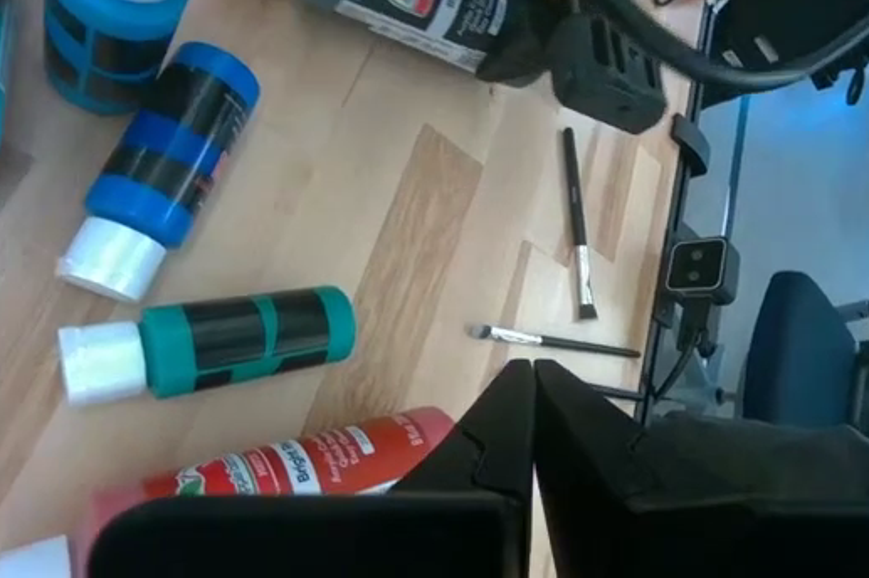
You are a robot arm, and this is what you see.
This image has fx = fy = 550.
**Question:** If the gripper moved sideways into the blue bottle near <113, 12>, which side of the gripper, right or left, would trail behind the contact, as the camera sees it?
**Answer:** right

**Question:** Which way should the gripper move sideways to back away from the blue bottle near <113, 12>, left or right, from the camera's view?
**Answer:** right

